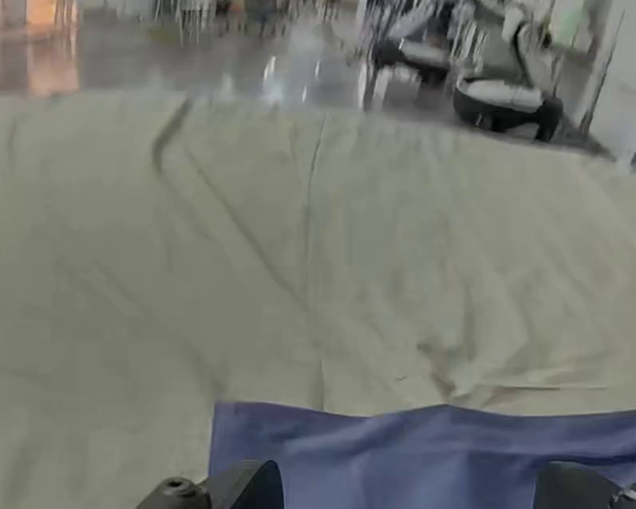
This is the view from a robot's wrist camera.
Input: How far into the scene is the surface at (216,228), counting from the camera?
Output: Looking through the camera, the surface at (216,228) is about 496 mm away.
Input: For this image, determine the depth of the surface at (21,160).
Output: The surface at (21,160) lies at roughly 612 mm from the camera.
Input: If I drew a straight line from the surface at (377,503) to the surface at (216,228), how long would it be?
Output: Going straight from the surface at (377,503) to the surface at (216,228) covers 340 mm.
Input: How far away from the viewer does the surface at (515,362) sit?
Output: From the lens, the surface at (515,362) is about 363 mm away.
Input: What's the camera depth reading for the surface at (550,90)?
Output: In this image, the depth of the surface at (550,90) is roughly 2644 mm.
Input: Is the surface at (377,503) more in the foreground than the surface at (137,209)? True or false?
Output: True
Input: How far away does the surface at (283,351) sit from the point where this was shot?
Output: The surface at (283,351) has a depth from the camera of 351 mm.
Input: Tell me the distance between the surface at (550,90) and the surface at (137,209).
Output: The distance of the surface at (550,90) from the surface at (137,209) is about 2946 mm.
